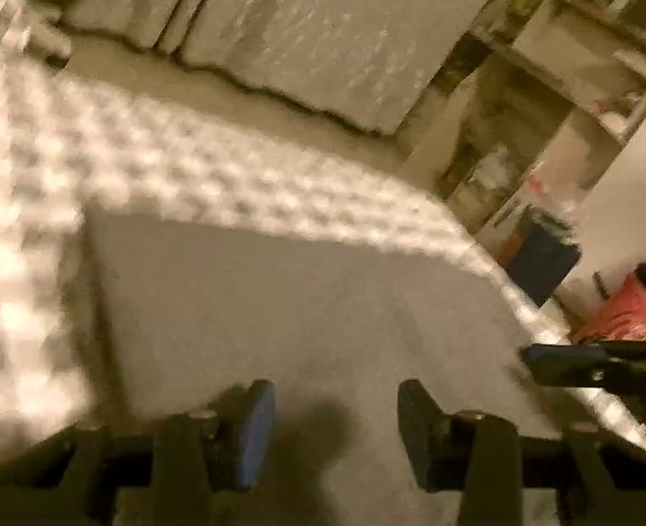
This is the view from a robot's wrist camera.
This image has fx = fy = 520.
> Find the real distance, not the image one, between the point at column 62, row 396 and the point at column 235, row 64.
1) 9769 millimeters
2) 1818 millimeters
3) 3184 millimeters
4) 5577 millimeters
2) 1818 millimeters
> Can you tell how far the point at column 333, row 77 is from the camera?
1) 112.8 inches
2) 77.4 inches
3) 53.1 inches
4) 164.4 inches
2) 77.4 inches
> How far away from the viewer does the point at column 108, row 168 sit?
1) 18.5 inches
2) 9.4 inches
2) 9.4 inches
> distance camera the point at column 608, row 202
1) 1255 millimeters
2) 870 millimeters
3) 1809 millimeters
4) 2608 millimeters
3) 1809 millimeters
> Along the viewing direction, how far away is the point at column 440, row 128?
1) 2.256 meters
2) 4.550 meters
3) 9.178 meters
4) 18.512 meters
1) 2.256 meters
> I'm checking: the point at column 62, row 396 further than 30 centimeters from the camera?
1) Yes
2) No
2) No
